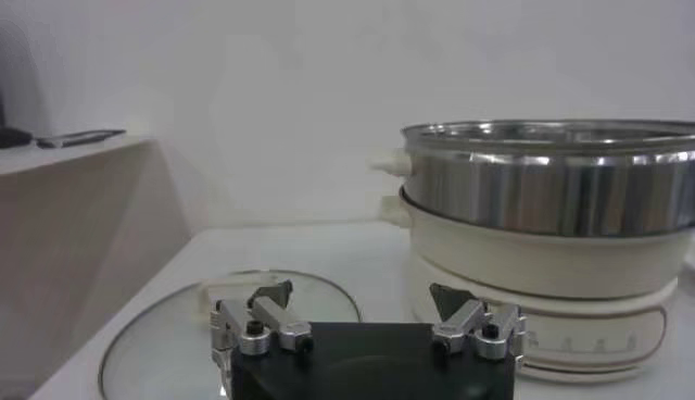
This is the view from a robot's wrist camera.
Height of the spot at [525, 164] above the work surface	21.1 centimetres
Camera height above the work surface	27.5 centimetres
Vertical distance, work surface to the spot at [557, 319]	8.4 centimetres
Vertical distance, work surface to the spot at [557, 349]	5.5 centimetres
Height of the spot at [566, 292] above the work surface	10.9 centimetres
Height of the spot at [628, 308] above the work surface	9.1 centimetres
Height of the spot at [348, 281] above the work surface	0.0 centimetres
